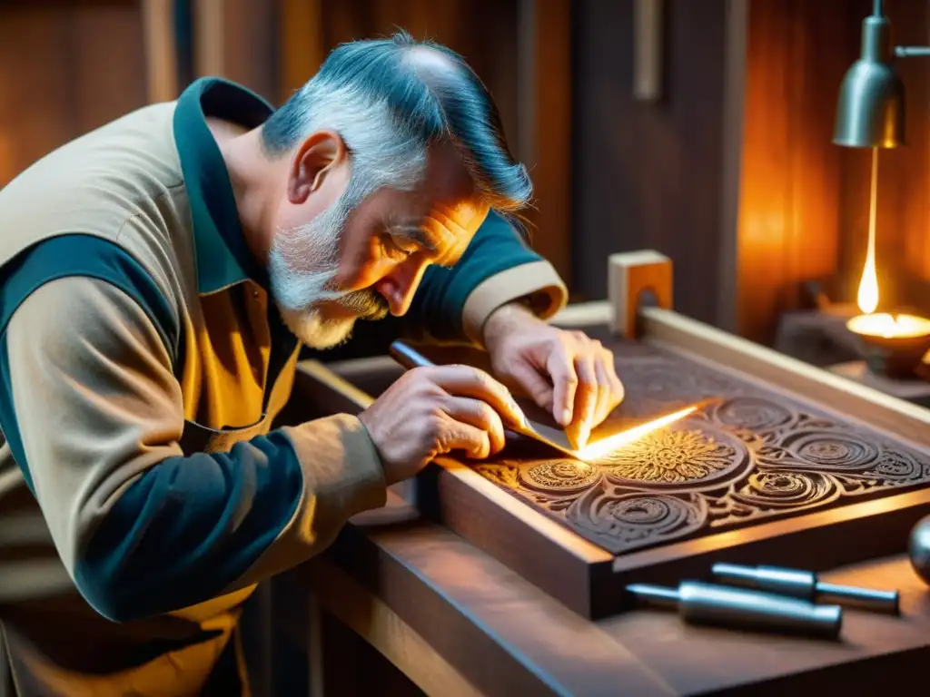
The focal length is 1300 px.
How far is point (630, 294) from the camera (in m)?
2.27
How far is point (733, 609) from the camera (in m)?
1.35
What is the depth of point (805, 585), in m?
1.39
